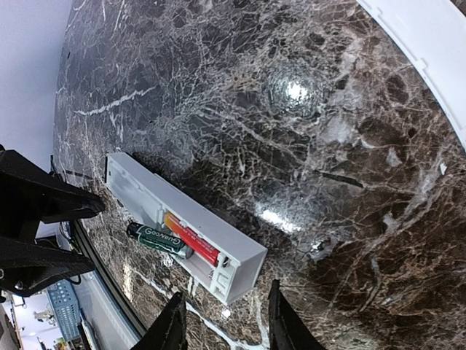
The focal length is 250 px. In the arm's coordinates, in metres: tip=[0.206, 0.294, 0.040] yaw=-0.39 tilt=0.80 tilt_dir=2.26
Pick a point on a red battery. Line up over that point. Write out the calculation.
Red battery: at (186, 233)
Going straight down, the gripper lands at: (270, 274)
Gap right in the picture ≈ -0.036 m
Gap up in the picture ≈ 0.020 m
Picture right, in the arm's axes = (cos(yaw), sin(yaw)) = (cos(-0.39), sin(-0.39)) = (0.925, -0.380)
Picture up, in the arm's axes = (-sin(yaw), cos(yaw)) = (0.380, 0.925)
Move = gap right * picture right + gap up * picture up = -0.036 * (0.925, -0.380) + 0.020 * (0.380, 0.925) = (-0.026, 0.032) m
Goal = tip + move = (0.206, 0.294) + (-0.026, 0.032) = (0.180, 0.326) m
Distance to move = sqrt((-0.026)^2 + 0.032^2) = 0.041 m
Lined up already (within 0.02 m)? 0.041 >= 0.02, so no
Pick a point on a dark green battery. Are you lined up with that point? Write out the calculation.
Dark green battery: at (148, 236)
Going straight down, the gripper lands at: (270, 274)
Gap right in the picture ≈ -0.062 m
Gap up in the picture ≈ 0.014 m
Picture right, in the arm's axes = (cos(yaw), sin(yaw)) = (cos(-0.39), sin(-0.39)) = (0.925, -0.380)
Picture up, in the arm's axes = (-sin(yaw), cos(yaw)) = (0.380, 0.925)
Move = gap right * picture right + gap up * picture up = -0.062 * (0.925, -0.380) + 0.014 * (0.380, 0.925) = (-0.052, 0.037) m
Goal = tip + move = (0.206, 0.294) + (-0.052, 0.037) = (0.154, 0.331) m
Distance to move = sqrt((-0.052)^2 + 0.037^2) = 0.064 m
Lined up (within 0.02 m)? 0.064 >= 0.02, so no
